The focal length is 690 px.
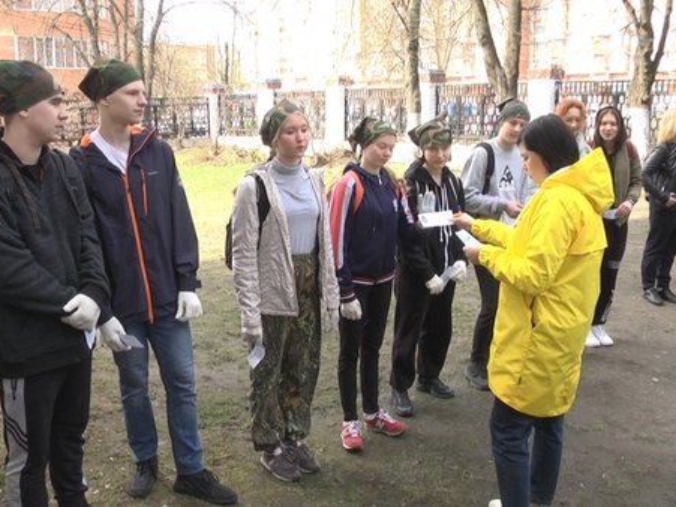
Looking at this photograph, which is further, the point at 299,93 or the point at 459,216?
the point at 299,93

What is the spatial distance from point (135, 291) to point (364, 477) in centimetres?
153

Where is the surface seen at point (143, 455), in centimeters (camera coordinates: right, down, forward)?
(-95, 99, 337)

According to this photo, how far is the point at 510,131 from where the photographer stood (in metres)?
4.44

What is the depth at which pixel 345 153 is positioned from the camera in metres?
19.9

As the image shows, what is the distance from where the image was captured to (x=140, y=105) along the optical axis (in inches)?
120

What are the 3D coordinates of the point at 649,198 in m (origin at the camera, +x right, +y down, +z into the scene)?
(2.94, -0.52, 6.50)

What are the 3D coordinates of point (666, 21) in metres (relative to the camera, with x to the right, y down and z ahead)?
(7.61, -5.37, 15.97)

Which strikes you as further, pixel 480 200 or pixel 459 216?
pixel 480 200

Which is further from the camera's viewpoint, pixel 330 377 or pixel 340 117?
pixel 340 117

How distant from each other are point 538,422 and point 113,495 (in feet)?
6.74

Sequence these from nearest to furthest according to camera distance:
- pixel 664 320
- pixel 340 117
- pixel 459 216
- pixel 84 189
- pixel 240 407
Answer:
pixel 84 189, pixel 459 216, pixel 240 407, pixel 664 320, pixel 340 117

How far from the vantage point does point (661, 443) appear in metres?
3.99

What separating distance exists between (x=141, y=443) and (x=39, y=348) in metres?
1.05

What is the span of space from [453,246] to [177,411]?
6.43ft

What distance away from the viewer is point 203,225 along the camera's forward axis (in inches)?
433

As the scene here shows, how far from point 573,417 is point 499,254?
6.35 ft

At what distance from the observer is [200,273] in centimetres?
807

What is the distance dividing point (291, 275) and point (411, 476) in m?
1.25

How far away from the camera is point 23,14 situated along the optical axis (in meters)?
43.6

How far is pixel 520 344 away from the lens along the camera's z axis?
9.20ft

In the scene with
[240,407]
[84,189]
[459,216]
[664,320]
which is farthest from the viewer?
[664,320]

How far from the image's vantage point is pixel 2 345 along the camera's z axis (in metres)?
2.43
